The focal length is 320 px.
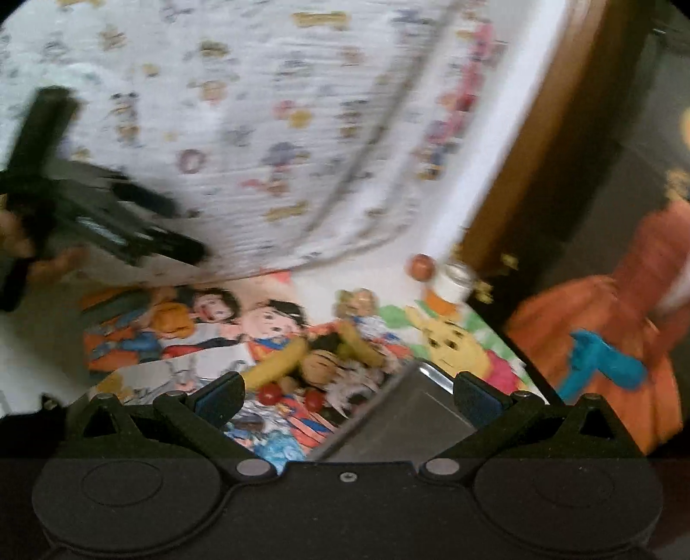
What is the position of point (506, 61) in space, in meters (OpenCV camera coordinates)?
(0.325, -0.484, 0.473)

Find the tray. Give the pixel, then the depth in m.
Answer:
[405,418], 0.443 m

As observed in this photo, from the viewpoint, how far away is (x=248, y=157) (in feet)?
1.22

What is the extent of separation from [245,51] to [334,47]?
0.11m

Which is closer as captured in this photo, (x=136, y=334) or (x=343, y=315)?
(x=136, y=334)

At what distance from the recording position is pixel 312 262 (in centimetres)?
62.4

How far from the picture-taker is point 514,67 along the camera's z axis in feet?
1.59

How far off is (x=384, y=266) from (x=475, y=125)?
1.254 ft

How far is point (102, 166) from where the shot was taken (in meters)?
0.27

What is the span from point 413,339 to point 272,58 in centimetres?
50.7

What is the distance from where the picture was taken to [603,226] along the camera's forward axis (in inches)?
22.87

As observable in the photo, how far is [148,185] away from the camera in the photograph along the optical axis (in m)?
0.33

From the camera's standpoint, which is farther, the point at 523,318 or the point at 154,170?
the point at 523,318

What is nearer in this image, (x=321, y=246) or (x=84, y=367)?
(x=84, y=367)

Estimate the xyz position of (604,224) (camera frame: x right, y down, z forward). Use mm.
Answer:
(614, -174, 578)

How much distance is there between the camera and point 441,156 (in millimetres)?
586

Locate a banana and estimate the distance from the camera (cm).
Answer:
[276, 364], 41.0 cm

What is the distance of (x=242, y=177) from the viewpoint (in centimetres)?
38.6

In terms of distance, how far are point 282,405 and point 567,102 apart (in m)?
0.74
